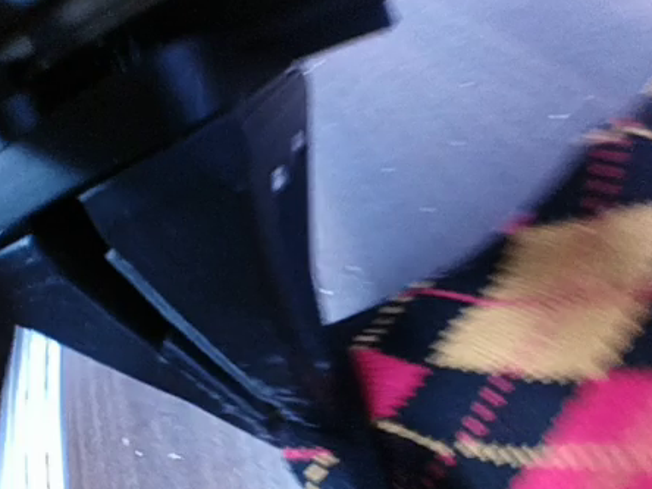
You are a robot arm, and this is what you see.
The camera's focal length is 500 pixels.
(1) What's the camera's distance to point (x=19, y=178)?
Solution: around 2.1in
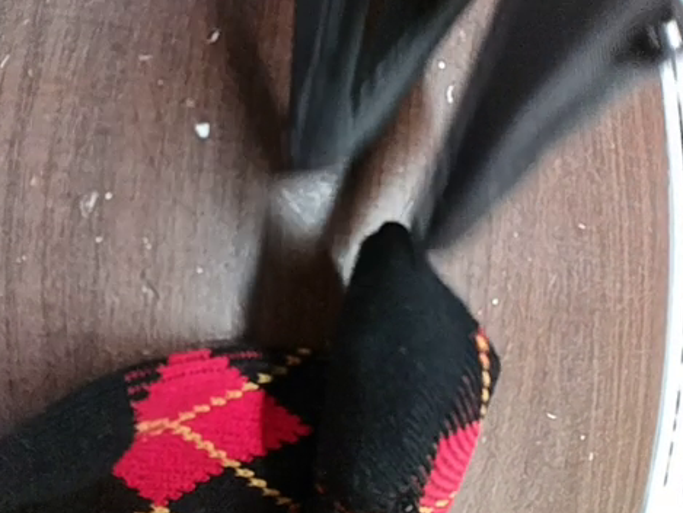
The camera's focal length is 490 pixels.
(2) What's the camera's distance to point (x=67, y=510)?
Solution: around 2.9in
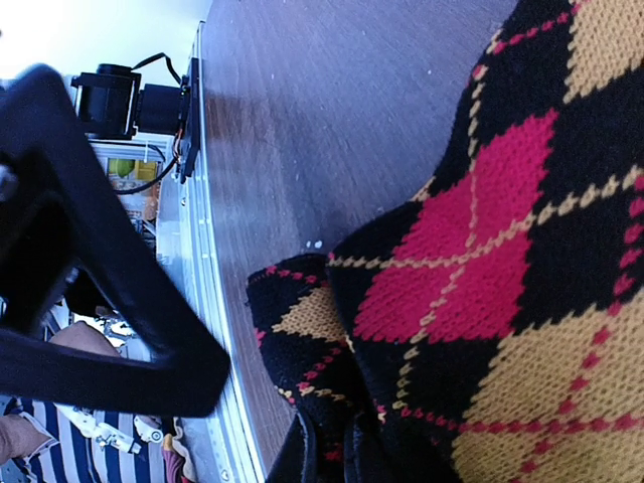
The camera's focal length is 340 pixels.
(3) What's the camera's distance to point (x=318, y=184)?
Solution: around 4.7in
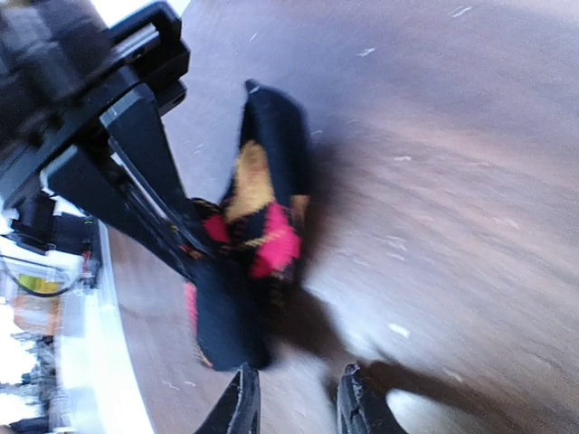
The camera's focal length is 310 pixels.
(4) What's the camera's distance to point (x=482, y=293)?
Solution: around 2.9in
